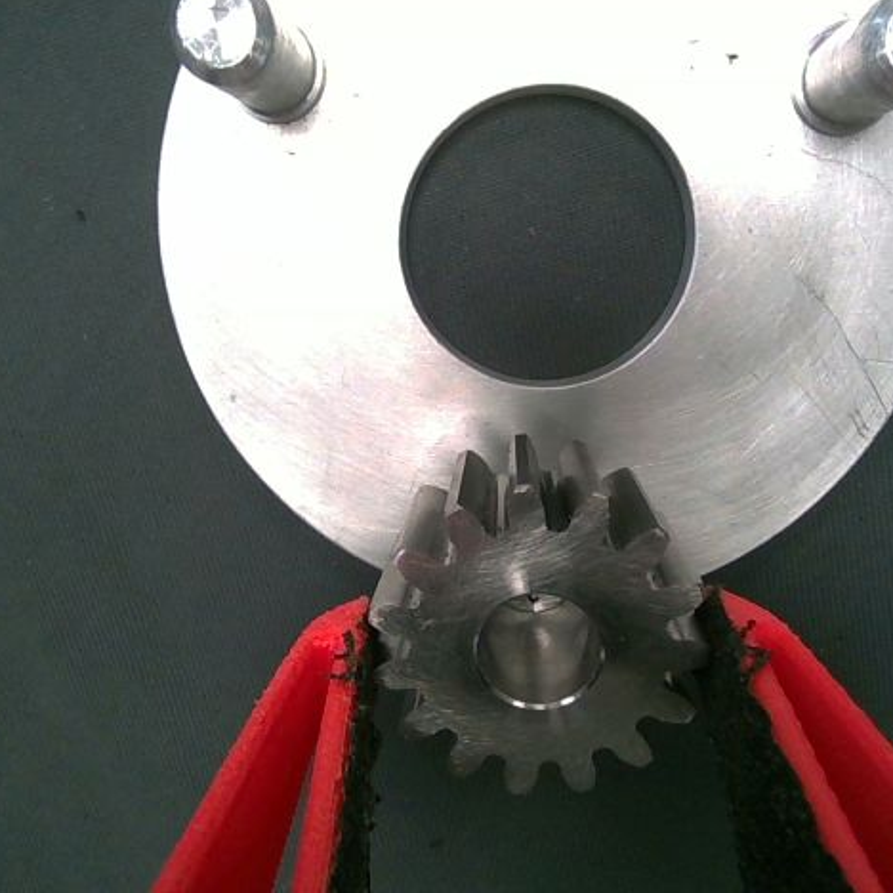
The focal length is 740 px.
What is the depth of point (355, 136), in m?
0.120
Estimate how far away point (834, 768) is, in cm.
7.2
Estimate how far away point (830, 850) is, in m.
0.062
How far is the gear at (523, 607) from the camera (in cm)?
9.5
